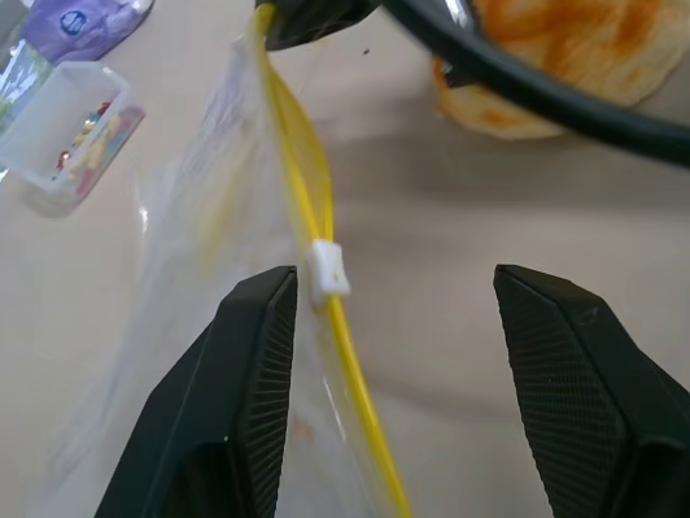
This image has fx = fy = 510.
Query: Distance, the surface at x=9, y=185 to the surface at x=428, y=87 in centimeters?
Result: approximately 37.5 cm
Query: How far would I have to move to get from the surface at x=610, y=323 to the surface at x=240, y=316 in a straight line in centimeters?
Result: approximately 5.3 cm
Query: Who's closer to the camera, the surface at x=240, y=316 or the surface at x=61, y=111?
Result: the surface at x=240, y=316
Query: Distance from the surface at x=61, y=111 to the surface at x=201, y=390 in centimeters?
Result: approximately 41.4 cm
